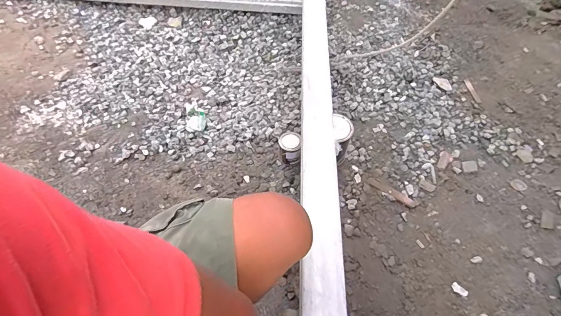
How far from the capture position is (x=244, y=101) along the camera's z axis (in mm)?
1194

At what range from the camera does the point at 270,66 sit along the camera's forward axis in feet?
4.268

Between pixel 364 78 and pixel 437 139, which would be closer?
pixel 437 139

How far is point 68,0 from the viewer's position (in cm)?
151.2

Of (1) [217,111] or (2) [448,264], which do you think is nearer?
(2) [448,264]

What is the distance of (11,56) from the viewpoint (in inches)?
50.35

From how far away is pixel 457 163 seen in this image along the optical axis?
40.25 inches

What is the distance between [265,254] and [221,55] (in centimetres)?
112.7

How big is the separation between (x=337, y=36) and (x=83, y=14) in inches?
46.23

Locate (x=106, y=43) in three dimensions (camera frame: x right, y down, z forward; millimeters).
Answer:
(-745, -488, 1361)

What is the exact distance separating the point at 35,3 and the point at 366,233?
1787mm

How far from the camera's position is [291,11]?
1.442m

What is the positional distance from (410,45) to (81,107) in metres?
1.301

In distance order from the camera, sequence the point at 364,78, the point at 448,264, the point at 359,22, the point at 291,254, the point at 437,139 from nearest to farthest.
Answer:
1. the point at 291,254
2. the point at 448,264
3. the point at 437,139
4. the point at 364,78
5. the point at 359,22

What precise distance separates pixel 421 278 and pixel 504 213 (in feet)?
1.098

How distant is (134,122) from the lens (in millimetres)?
1094

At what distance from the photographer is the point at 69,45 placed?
1.355 metres

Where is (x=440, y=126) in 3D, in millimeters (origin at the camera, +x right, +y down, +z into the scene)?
(564, -110, 1121)

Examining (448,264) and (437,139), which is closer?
(448,264)

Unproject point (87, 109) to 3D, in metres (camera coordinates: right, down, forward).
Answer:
(-0.668, -0.166, 1.100)

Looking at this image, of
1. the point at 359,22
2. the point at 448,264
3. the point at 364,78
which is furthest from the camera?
the point at 359,22

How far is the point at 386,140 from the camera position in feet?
3.487

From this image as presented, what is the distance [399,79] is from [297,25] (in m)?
0.508
